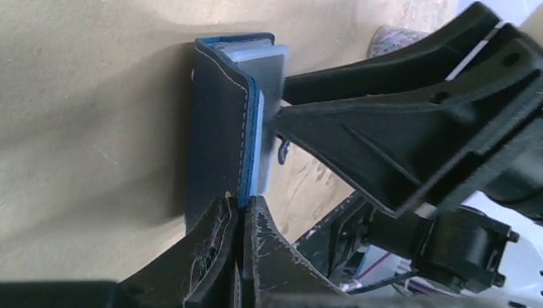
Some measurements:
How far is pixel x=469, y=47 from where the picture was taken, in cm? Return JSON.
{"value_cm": 22.9}
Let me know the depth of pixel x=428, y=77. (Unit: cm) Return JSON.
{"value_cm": 24.0}
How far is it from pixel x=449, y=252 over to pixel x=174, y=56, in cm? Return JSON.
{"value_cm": 36.8}
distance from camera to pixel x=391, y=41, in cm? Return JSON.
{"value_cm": 38.7}
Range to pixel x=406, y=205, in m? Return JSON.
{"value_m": 0.224}
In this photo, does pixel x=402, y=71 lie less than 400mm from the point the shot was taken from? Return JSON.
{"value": true}
